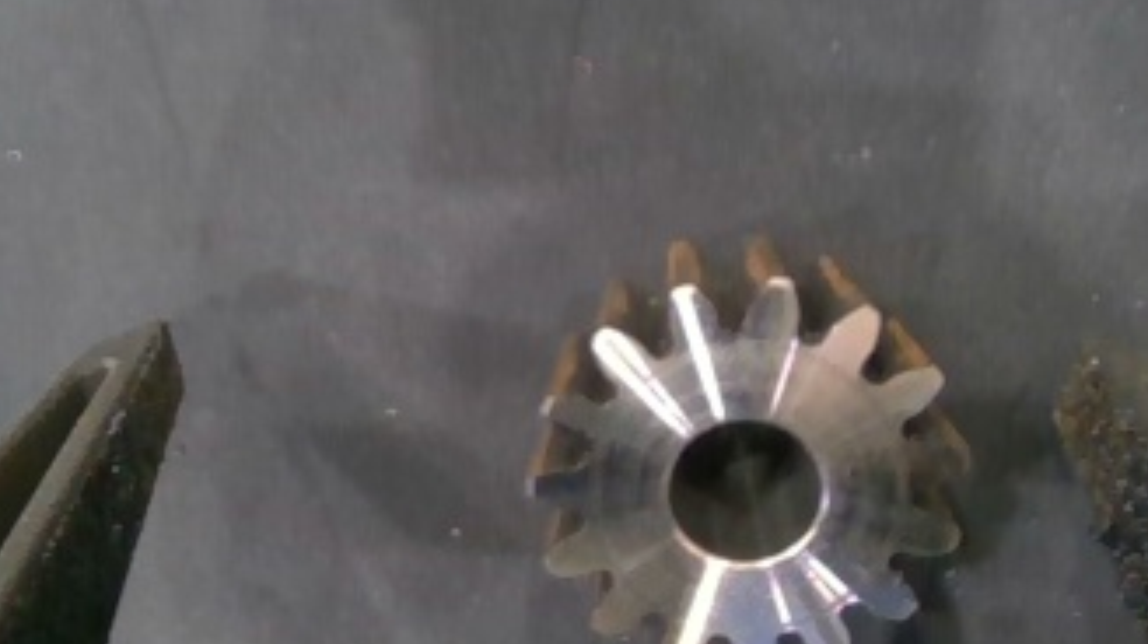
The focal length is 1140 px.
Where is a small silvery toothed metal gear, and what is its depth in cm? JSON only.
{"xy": [750, 456], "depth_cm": 11.6}
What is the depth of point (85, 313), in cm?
13.8
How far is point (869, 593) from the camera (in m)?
0.11
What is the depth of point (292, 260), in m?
0.13
